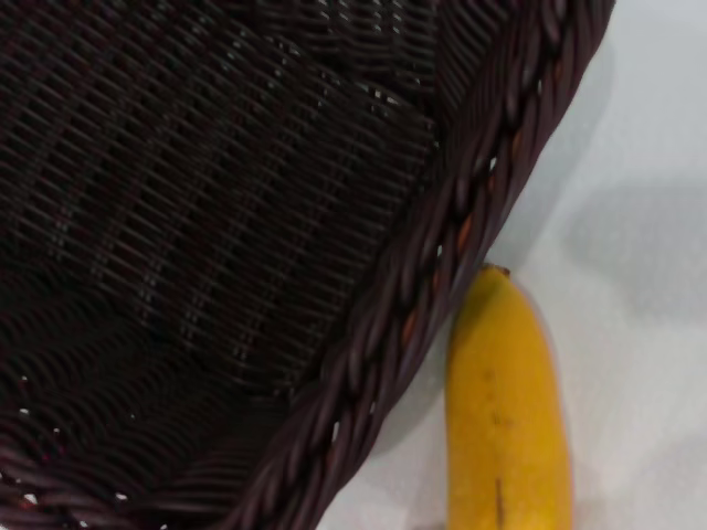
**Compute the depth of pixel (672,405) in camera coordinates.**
25.4 cm

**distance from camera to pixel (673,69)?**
28.5 cm

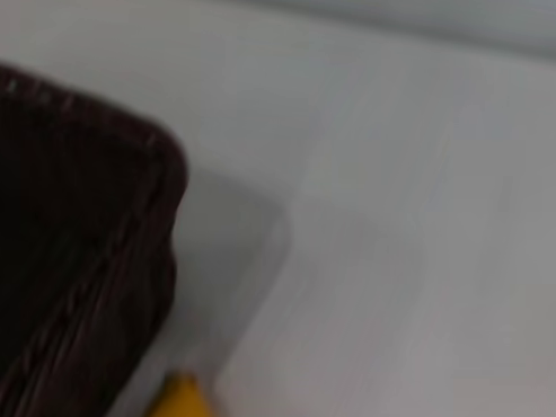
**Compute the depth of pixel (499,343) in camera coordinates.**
37.9 cm

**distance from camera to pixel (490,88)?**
50.0 cm

